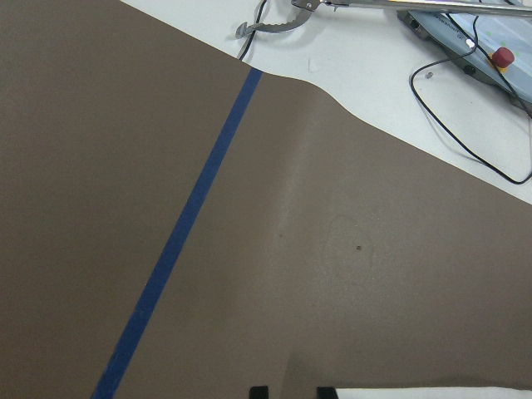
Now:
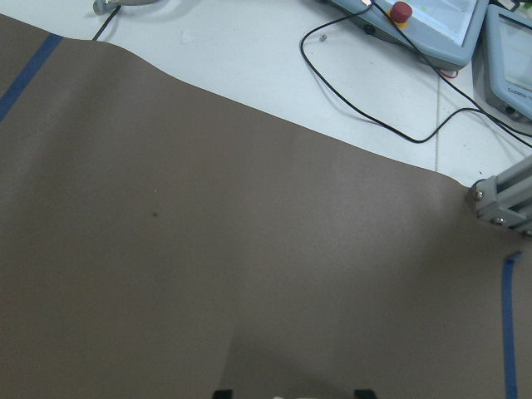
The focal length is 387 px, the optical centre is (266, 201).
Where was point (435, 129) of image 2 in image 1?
[530, 171]
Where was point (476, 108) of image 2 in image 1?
out of view
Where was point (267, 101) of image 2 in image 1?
hidden
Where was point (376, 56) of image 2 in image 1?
[476, 96]
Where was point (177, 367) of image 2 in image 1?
out of view
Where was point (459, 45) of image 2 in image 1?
out of view
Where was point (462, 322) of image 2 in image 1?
out of view
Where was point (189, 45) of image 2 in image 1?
[316, 73]
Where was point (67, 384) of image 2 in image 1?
out of view
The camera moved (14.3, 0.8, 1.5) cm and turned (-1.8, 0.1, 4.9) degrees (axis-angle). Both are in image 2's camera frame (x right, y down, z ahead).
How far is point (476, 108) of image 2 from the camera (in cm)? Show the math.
Same point in image 1: out of view, so can't triangulate
Estimated depth ≈ 59.8 cm
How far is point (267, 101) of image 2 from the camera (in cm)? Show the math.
Same point in image 1: hidden, so can't triangulate
Estimated depth ≈ 47.8 cm
